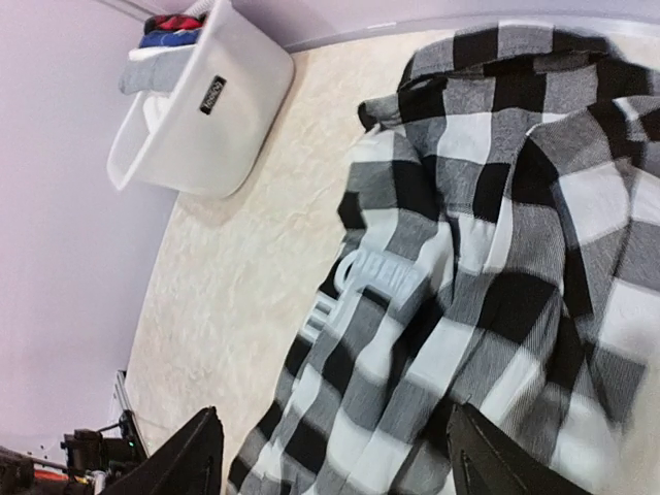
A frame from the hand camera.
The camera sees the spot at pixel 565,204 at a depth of 16.6 cm.
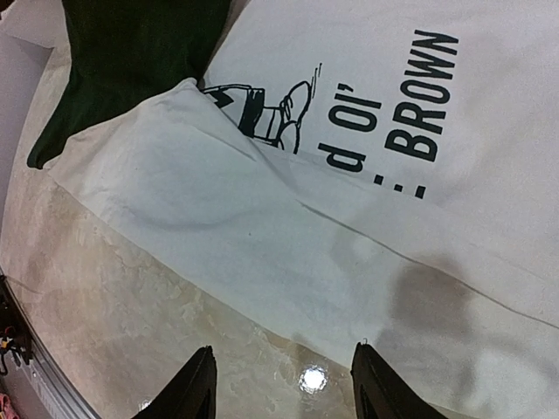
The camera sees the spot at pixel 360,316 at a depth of 15.5 cm.
